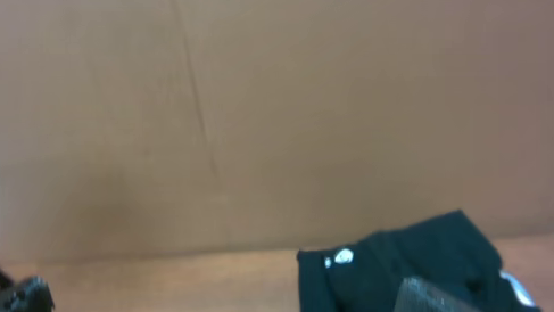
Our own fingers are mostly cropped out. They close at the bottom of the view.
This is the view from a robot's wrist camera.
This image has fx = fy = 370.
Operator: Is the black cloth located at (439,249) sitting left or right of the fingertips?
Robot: Pretty sure it's right.
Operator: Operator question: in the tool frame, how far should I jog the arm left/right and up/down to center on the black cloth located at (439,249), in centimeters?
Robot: It's 26.3 centimeters right and 21.2 centimeters down.
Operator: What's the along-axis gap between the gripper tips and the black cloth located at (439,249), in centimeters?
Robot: Something like 29.4 centimeters.
